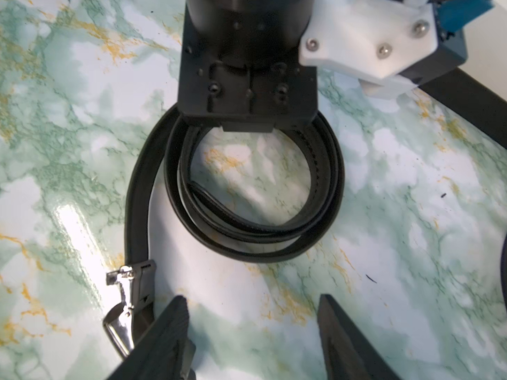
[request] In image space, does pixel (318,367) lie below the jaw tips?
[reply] Yes
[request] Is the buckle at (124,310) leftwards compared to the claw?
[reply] Yes
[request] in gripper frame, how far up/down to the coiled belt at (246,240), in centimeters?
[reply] 2.6 cm down
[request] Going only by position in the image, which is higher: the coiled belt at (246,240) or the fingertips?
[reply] The coiled belt at (246,240)
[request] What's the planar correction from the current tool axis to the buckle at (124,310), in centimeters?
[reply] 7.9 cm left / 5.1 cm down
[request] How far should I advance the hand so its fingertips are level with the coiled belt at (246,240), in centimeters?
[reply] Roughly 6.8 cm
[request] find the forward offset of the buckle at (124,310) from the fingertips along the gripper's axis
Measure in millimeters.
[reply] Roughly 34 mm
